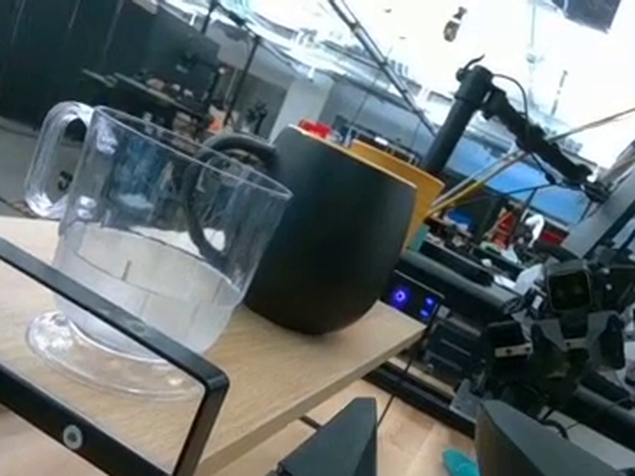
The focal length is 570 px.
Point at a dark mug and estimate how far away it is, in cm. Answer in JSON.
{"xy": [330, 254], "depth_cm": 31.8}
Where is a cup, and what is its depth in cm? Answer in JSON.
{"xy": [170, 212], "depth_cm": 19.6}
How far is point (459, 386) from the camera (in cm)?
86.5
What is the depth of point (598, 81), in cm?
416.2
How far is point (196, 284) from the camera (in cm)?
20.7
